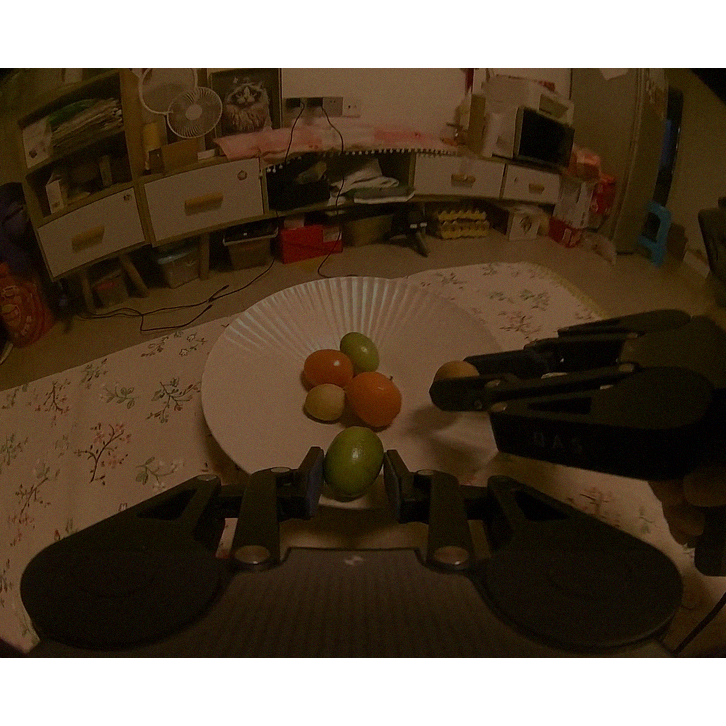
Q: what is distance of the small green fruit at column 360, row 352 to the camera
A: Estimated at 24.8 cm.
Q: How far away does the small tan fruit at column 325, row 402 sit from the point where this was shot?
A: Its depth is about 21.8 cm.
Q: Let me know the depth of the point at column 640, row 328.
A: Somewhere near 12.3 cm.
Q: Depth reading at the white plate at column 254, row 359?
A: I'd estimate 24.2 cm.
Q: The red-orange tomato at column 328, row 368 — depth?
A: The red-orange tomato at column 328, row 368 sits about 23.3 cm away.
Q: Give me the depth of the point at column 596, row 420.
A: Its depth is about 8.3 cm.
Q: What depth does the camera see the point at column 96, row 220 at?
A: I'd estimate 71.3 cm.
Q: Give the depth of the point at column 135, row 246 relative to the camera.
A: 84.0 cm from the camera.
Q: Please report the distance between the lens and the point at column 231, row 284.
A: I'd estimate 102.7 cm.
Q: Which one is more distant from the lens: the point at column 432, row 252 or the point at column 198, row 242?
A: Looks like the point at column 432, row 252.
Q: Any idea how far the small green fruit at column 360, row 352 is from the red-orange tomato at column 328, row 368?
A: I get 2.9 cm.
